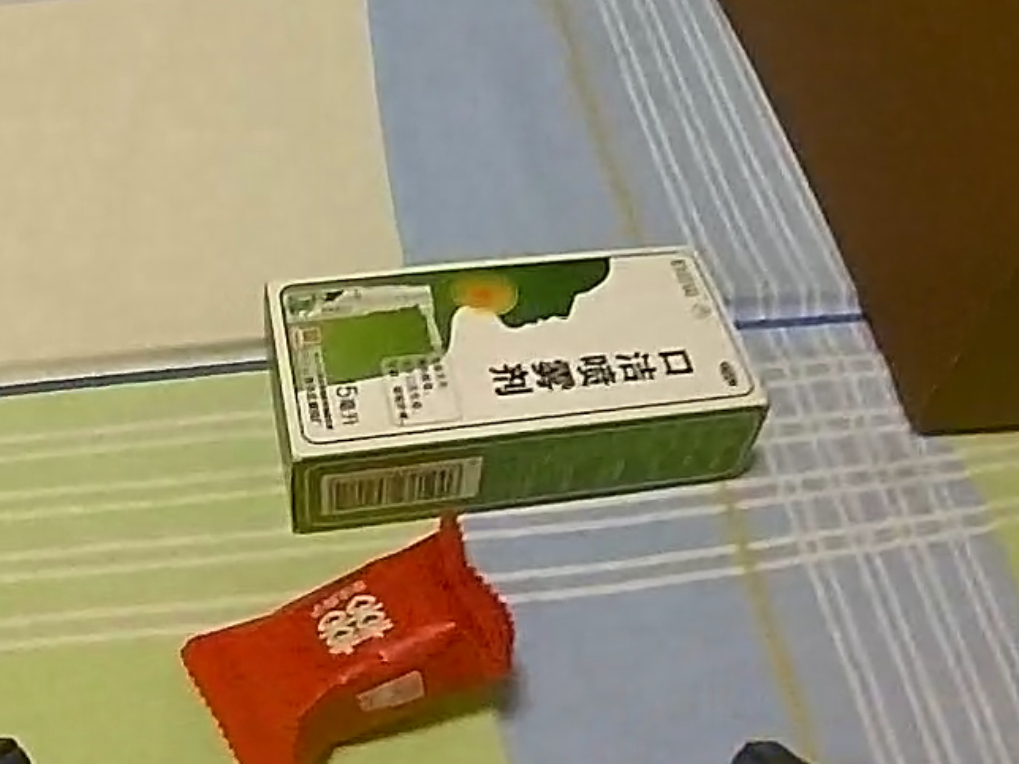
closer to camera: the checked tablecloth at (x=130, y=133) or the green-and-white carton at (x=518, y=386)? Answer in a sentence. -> Looking at the checked tablecloth at (x=130, y=133) and the green-and-white carton at (x=518, y=386), what sits nearer the lens is the green-and-white carton.
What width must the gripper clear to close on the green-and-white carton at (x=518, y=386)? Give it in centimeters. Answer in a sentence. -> Width-wise, the green-and-white carton at (x=518, y=386) comes in at 6.1 cm.
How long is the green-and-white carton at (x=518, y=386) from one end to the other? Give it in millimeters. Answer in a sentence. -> The span of the green-and-white carton at (x=518, y=386) along its longest direction is 113 mm.
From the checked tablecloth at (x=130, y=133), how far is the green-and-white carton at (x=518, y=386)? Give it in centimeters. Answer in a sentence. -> distance from the checked tablecloth at (x=130, y=133) to the green-and-white carton at (x=518, y=386) is roughly 15.8 cm
